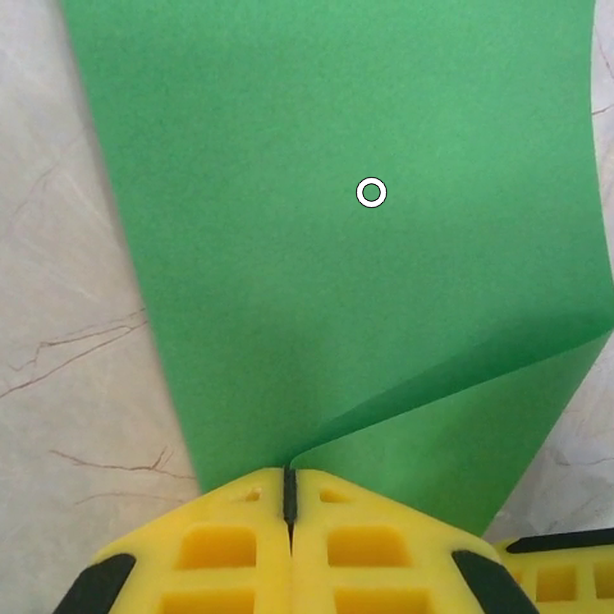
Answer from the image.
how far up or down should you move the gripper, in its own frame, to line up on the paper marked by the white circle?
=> 52 mm up
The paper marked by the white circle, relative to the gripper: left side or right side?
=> right
